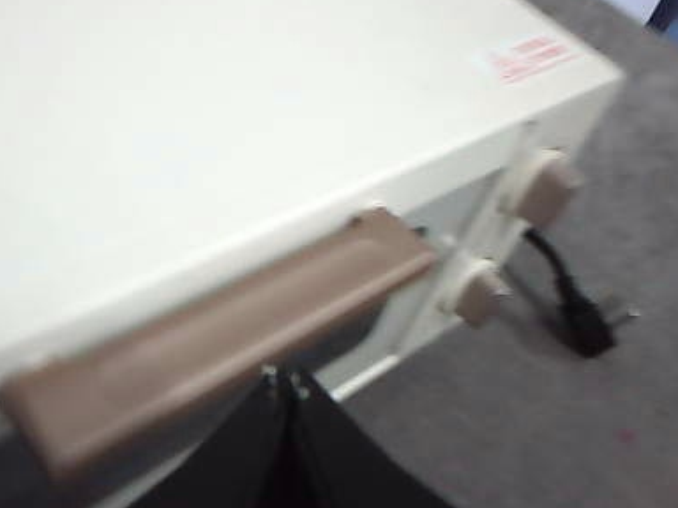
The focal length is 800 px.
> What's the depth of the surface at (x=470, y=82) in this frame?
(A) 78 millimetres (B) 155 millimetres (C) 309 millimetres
(C) 309 millimetres
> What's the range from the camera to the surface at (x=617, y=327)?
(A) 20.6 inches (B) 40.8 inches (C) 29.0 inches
(A) 20.6 inches
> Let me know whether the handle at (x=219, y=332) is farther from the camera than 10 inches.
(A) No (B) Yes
(A) No
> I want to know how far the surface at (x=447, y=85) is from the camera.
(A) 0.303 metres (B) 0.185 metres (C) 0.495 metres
(A) 0.303 metres
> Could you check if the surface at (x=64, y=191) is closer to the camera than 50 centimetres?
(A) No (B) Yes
(B) Yes
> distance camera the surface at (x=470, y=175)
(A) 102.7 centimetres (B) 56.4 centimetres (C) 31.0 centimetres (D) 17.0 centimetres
(C) 31.0 centimetres
